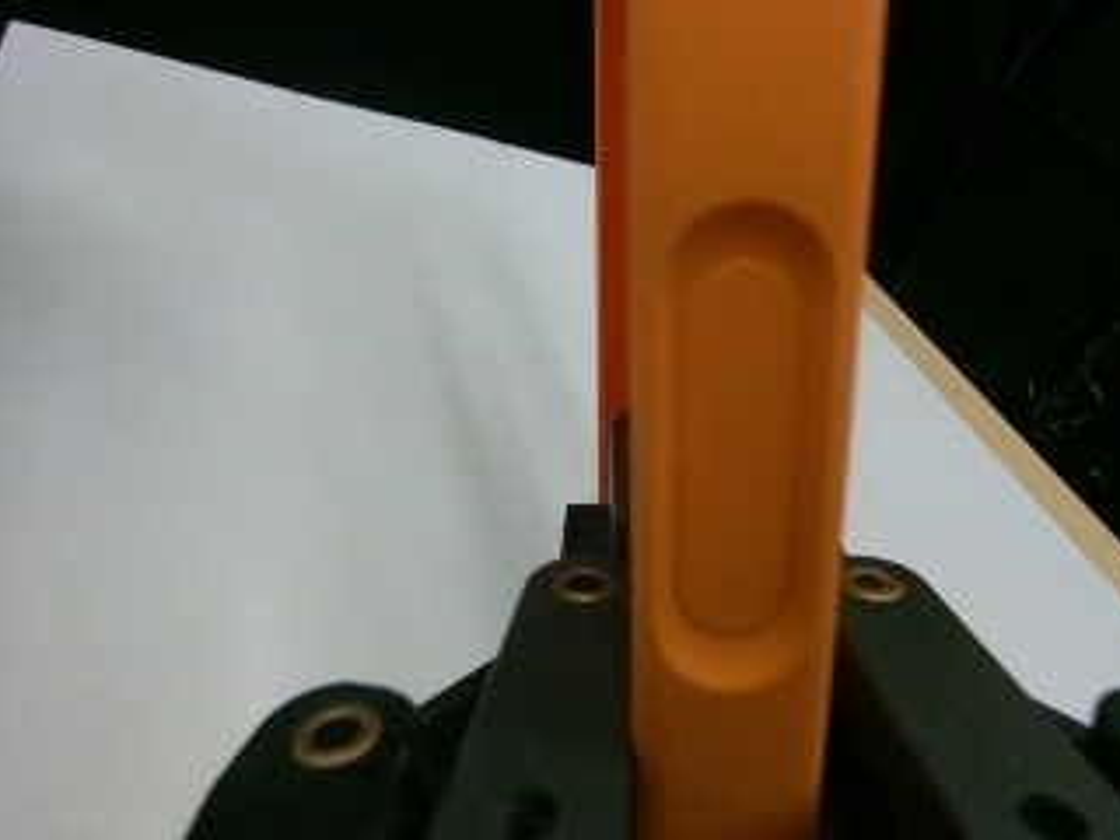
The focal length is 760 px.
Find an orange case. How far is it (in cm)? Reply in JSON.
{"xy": [750, 71], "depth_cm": 3.9}
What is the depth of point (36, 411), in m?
0.218
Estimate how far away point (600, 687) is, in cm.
6.1
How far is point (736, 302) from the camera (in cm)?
4.4
